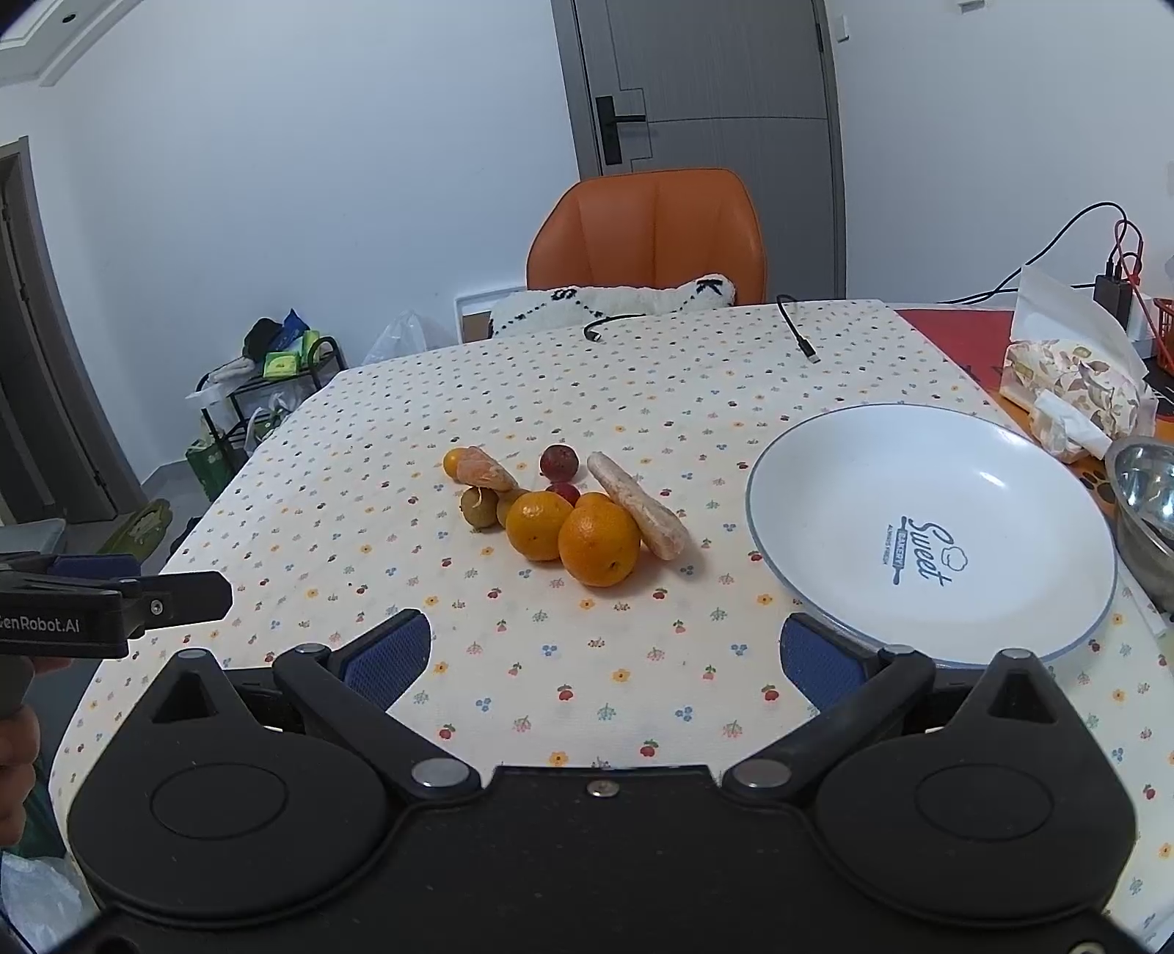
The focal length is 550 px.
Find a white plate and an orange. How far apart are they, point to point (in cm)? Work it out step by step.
White plate: at (927, 528), depth ≈ 26.7 cm
Orange: at (536, 518), depth ≈ 28.6 cm
Offset across the image ≈ 21.6 cm
Depth offset = 28.6 − 26.7 = 1.9 cm
Distance = √(offset across the image² + depth offset²) = √(21.6² + 1.9²) = 21.7 cm
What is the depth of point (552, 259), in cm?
100.4
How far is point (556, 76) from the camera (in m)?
1.365
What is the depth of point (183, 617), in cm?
15.3
